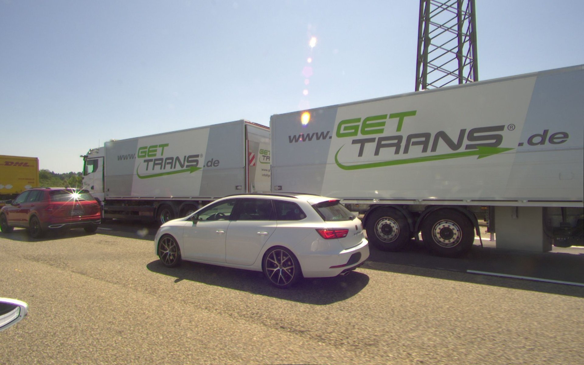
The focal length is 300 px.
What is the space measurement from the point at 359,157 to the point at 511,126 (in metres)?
3.15

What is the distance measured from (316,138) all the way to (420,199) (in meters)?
3.05

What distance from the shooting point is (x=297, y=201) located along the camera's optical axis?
15.8ft

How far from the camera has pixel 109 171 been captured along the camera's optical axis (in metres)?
13.4

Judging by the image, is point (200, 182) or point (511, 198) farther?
point (200, 182)

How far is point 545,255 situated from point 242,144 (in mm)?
8362

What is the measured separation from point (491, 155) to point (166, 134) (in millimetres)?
10392

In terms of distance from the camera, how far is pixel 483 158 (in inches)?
244

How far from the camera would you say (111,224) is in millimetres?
13585

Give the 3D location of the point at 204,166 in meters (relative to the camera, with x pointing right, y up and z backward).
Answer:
(-3.08, 0.73, -10.44)

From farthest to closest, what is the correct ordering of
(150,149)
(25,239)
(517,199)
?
1. (150,149)
2. (25,239)
3. (517,199)

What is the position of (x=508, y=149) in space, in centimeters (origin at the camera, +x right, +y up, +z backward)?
(431, 75, -597)

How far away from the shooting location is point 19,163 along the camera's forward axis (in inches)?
870

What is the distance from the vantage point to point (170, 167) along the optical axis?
11.2 meters

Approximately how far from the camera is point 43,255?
23.3ft

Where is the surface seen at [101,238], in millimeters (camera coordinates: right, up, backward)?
(-6216, -1557, -9708)

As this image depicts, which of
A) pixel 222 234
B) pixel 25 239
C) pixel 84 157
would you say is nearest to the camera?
pixel 222 234

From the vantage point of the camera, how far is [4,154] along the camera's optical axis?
21379 millimetres

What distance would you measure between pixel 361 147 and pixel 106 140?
11951 mm

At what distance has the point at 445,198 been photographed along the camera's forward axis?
21.3 feet

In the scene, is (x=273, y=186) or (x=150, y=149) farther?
(x=150, y=149)

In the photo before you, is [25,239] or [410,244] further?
[25,239]

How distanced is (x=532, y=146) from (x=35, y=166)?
2985cm
